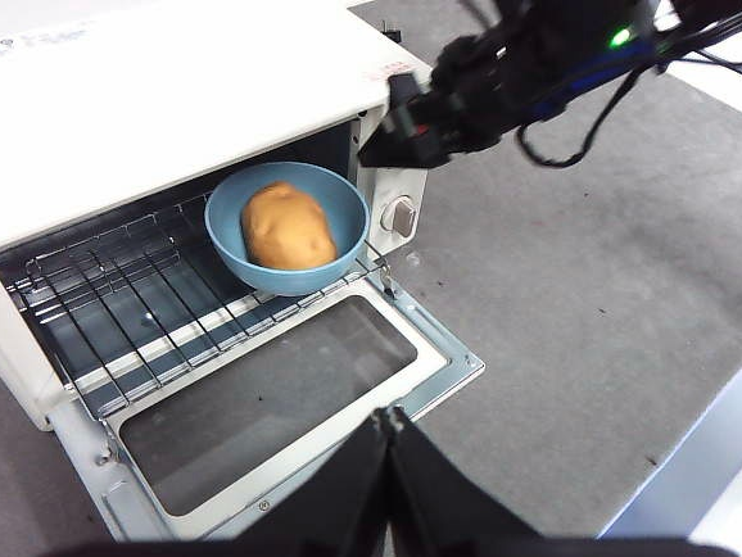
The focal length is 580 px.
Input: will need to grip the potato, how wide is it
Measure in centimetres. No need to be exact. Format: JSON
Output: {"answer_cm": 7}
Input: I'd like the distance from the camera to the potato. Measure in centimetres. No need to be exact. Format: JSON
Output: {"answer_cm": 44}
